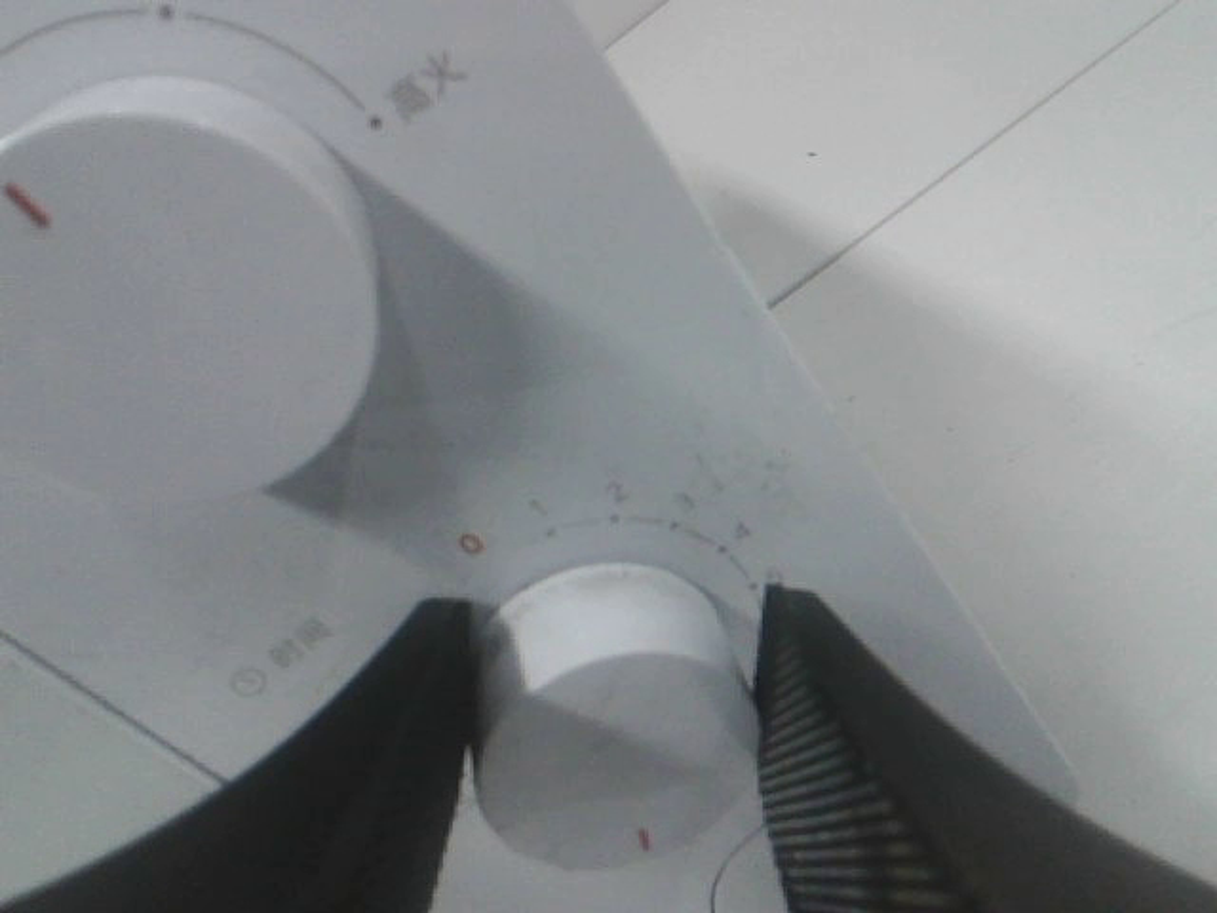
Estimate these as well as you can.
i need the depth for the timer knob seen at <605, 733>
[cm] Digits only. 11.1
Ignore everything else; how wide is the timer knob seen at <605, 733>? [cm] Digits only. 3.3
